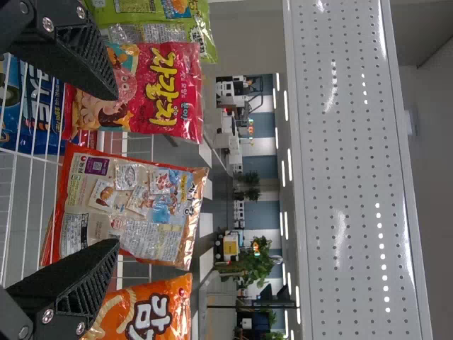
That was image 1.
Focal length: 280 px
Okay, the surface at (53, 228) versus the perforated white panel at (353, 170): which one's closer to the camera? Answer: Depth-wise, of the surface at (53, 228) and the perforated white panel at (353, 170), the nearer is the surface at (53, 228).
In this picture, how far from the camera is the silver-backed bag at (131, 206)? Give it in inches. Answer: The silver-backed bag at (131, 206) lies at roughly 15.8 in from the camera.
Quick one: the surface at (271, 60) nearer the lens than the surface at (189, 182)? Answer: No
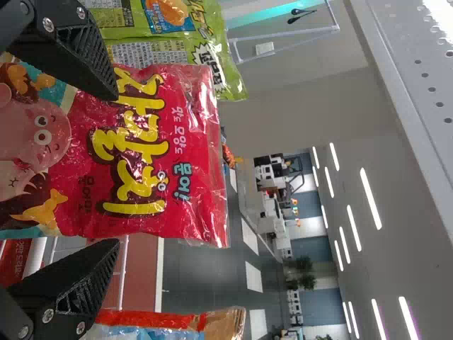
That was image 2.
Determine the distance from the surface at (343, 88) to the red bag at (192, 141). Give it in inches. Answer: A string stretched from the surface at (343, 88) to the red bag at (192, 141) would measure 68.3 in.
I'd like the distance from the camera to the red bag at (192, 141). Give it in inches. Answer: Along the camera's viewing axis, the red bag at (192, 141) is 9.0 in out.
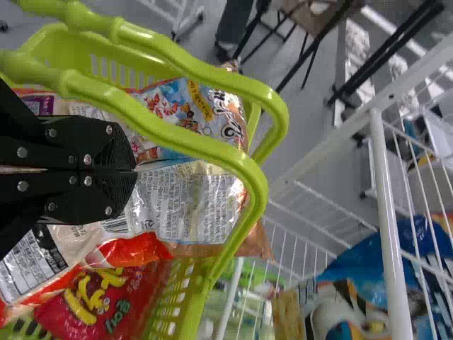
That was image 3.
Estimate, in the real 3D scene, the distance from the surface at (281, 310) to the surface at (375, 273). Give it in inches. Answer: A string stretched from the surface at (281, 310) to the surface at (375, 273) would measure 5.9 in.
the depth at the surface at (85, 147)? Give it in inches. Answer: The image puts the surface at (85, 147) at a depth of 5.0 in.
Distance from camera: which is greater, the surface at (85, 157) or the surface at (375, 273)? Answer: Of the surface at (85, 157) and the surface at (375, 273), the one with the larger depth is the surface at (375, 273).
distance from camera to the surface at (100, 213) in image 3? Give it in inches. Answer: The surface at (100, 213) in image 3 sits 5.4 in from the camera.
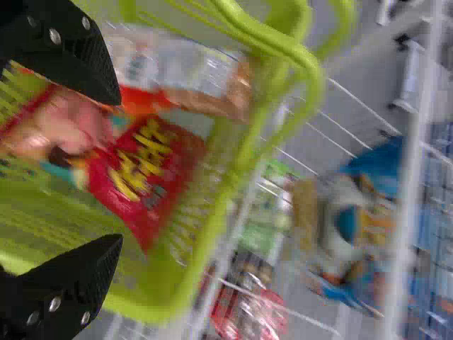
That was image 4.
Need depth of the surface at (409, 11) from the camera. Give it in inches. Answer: By my estimate, the surface at (409, 11) is 12.5 in from the camera.
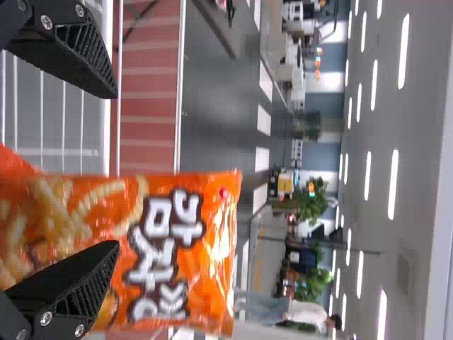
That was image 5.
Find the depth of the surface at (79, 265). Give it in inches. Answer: The depth at the surface at (79, 265) is 4.6 in.
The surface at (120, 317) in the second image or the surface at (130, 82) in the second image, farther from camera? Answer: Measured from the camera, the farther of the surface at (120, 317) in the second image and the surface at (130, 82) in the second image is the surface at (130, 82) in the second image.
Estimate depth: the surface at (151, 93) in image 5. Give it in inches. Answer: The camera's distance to the surface at (151, 93) in image 5 comes out to 12.2 in.
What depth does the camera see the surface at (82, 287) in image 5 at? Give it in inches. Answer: The range from the camera to the surface at (82, 287) in image 5 is 4.2 in.
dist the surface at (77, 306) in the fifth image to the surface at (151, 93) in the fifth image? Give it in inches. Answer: The straight-line distance between the surface at (77, 306) in the fifth image and the surface at (151, 93) in the fifth image is 9.8 in.
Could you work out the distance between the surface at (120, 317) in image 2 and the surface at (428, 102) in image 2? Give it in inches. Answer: In the real scene, the surface at (120, 317) in image 2 and the surface at (428, 102) in image 2 are separated by 10.9 in, point to point.
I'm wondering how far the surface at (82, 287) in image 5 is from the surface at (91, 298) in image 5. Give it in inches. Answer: Going straight from the surface at (91, 298) in image 5 to the surface at (82, 287) in image 5 covers 0.3 in.
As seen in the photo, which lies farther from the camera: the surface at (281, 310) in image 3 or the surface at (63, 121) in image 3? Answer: Of the surface at (281, 310) in image 3 and the surface at (63, 121) in image 3, the more remote from the camera is the surface at (281, 310) in image 3.
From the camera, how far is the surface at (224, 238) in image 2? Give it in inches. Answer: The surface at (224, 238) in image 2 is at a depth of 9.5 in.
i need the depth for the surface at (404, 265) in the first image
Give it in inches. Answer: The range from the camera to the surface at (404, 265) in the first image is 17.0 in.
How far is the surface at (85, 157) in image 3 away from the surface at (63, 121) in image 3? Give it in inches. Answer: The vector from the surface at (85, 157) in image 3 to the surface at (63, 121) in image 3 has a length of 0.7 in.
